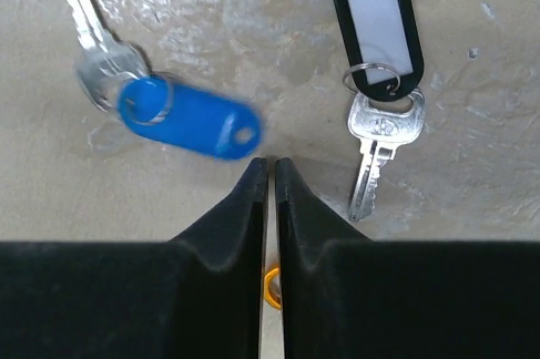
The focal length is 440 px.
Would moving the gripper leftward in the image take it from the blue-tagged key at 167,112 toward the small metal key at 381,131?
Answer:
No.
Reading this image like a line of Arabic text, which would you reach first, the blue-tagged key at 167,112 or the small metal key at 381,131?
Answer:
The small metal key.
